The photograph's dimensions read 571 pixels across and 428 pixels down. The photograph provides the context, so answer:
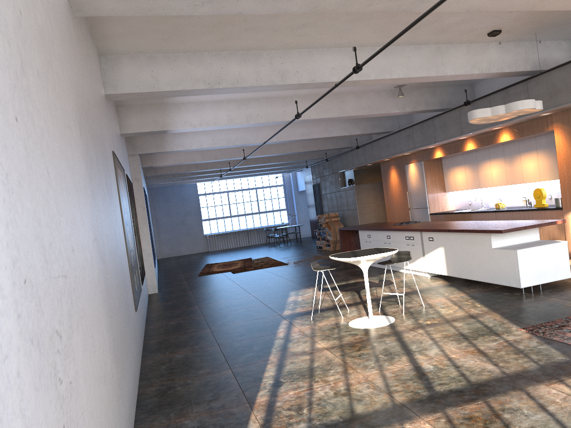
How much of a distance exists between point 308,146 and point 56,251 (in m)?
14.6

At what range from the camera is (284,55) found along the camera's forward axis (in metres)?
7.20

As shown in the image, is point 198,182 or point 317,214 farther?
point 198,182

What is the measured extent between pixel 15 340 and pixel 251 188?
25111 mm

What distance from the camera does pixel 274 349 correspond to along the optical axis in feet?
19.5

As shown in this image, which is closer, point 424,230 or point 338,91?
point 424,230

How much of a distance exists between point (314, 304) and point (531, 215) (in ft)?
15.2

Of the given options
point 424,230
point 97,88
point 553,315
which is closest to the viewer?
point 97,88

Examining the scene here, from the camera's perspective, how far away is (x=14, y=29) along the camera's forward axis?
1.87 metres

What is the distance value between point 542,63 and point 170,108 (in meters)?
6.81

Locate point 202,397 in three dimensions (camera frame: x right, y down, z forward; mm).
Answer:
(-986, 1631, 4673)

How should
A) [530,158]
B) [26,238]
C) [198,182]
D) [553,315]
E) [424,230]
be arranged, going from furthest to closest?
1. [198,182]
2. [530,158]
3. [424,230]
4. [553,315]
5. [26,238]

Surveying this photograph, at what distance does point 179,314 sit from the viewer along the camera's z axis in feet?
29.6

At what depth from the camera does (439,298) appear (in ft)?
24.6

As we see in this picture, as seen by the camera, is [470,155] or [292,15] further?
[470,155]

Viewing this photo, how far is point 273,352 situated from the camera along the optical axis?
5830mm

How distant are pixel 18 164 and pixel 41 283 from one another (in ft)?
1.38

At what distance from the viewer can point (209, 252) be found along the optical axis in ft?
81.4

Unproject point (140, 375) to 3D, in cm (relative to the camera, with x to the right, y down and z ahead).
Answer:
(-188, 171, 560)

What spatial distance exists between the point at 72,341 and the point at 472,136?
10.3 metres

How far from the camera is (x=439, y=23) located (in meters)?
6.93

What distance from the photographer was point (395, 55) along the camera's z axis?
7.72 m

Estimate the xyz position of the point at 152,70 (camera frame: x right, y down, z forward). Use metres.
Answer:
(-2.08, -2.08, 6.67)
